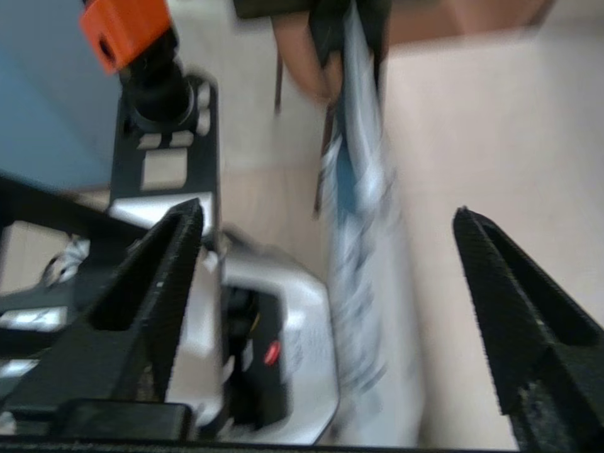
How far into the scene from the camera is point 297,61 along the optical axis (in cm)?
87.3

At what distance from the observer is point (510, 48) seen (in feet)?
1.48

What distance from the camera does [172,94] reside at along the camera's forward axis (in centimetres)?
55.5

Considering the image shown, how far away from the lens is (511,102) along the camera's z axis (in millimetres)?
423

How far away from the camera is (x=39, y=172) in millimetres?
1113

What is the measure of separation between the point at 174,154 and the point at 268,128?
83.9 centimetres

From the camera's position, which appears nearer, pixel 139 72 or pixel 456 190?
pixel 456 190

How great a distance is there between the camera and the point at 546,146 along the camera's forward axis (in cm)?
40.0

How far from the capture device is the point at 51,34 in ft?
2.78

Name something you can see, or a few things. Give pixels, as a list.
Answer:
- bag (360, 251)

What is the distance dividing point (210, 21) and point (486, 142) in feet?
5.16

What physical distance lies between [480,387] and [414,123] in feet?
0.83

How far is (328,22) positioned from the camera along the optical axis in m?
0.23

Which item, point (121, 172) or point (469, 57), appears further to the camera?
point (121, 172)

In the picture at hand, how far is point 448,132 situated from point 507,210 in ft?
0.32

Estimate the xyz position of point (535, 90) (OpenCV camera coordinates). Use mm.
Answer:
(246, -143, 427)

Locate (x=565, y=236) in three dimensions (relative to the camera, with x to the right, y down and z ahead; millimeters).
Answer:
(236, 9, 363)

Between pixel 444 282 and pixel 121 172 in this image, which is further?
pixel 121 172
